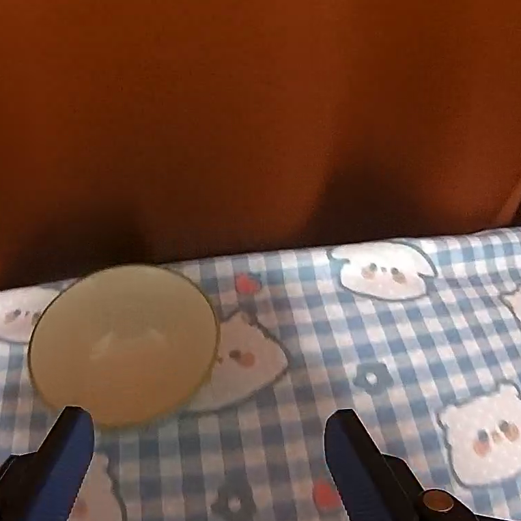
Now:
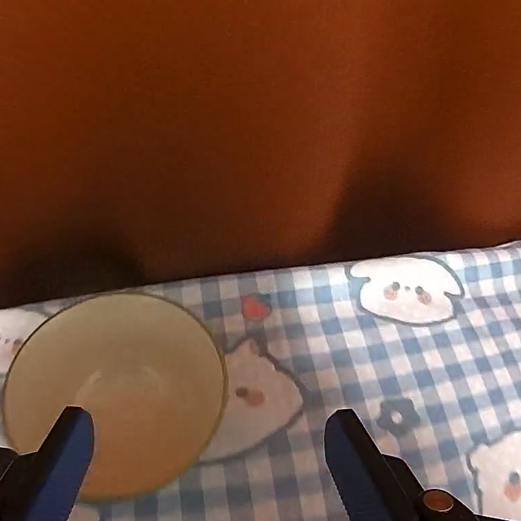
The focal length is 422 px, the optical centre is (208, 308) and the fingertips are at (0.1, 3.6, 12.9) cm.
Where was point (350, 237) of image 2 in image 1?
[330, 223]
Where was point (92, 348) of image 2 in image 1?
[104, 314]
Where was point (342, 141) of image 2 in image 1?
[320, 138]
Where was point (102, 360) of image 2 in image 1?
[113, 324]
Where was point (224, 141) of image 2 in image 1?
[218, 139]
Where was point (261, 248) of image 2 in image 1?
[252, 231]
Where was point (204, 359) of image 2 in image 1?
[202, 322]
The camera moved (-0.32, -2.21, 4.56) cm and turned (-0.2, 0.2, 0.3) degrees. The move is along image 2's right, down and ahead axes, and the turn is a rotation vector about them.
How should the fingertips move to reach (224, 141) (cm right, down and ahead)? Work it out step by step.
Match in image 1: (218, 139)
Lens distortion: small
Without the rotation = (218, 139) rotated by (0.2, -0.2, -0.3) degrees = (216, 137)
Shift in x = 216 − 224 = -8 px, too small to triangulate
Depth by eye ≈ 24.3 cm
Right of the camera ≈ 1.0 cm
Down from the camera ≈ -10.2 cm
From the fingertips = (right, down, depth) − fingertips = (1.0, -10.2, 24.3) − (0.1, 3.6, 12.9) = (0.9, -13.8, 11.4) cm
Would closing now pinch that exact spot? no
